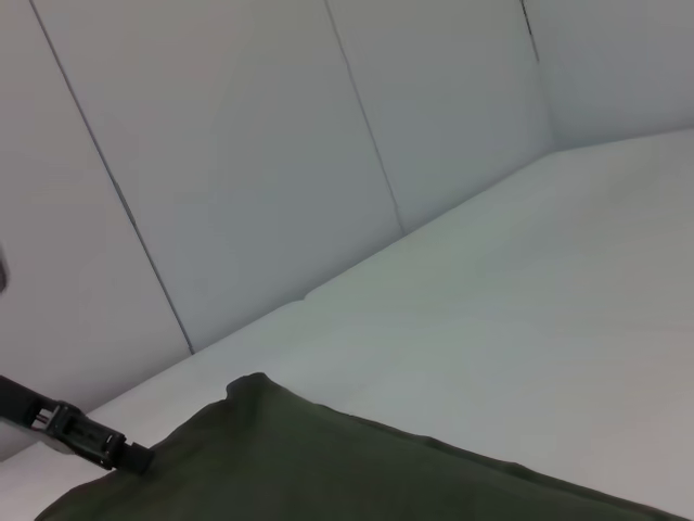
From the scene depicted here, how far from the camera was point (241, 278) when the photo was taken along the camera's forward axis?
34.69 inches

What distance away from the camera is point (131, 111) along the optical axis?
2.577 feet

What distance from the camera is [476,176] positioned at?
110.8 centimetres

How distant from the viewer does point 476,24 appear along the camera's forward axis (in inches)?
42.51

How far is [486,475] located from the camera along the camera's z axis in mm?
383

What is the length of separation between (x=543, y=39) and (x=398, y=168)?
35.3cm

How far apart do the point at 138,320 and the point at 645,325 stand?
1.889 ft

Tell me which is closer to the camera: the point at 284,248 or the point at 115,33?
the point at 115,33

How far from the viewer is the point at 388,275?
855 mm

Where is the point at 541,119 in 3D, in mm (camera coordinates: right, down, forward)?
(335, -256, 1177)

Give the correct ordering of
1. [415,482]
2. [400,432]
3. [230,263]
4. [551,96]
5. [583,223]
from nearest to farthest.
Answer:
[415,482], [400,432], [583,223], [230,263], [551,96]

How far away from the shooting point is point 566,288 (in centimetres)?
60.4

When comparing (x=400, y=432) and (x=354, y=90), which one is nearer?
(x=400, y=432)

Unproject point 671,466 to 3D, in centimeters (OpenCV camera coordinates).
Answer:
(16.2, 10.3, 33.6)

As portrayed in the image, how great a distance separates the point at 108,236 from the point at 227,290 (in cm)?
16.6

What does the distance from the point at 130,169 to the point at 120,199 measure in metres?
0.037

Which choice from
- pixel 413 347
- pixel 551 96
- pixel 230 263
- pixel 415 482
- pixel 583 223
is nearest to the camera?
pixel 415 482

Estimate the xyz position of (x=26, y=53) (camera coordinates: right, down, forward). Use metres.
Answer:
(-0.354, -0.227, 0.718)

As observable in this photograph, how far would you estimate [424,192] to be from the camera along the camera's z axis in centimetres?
105.2

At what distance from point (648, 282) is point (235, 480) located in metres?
0.368

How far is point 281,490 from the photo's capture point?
0.446m

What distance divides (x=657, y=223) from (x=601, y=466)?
1.303 ft
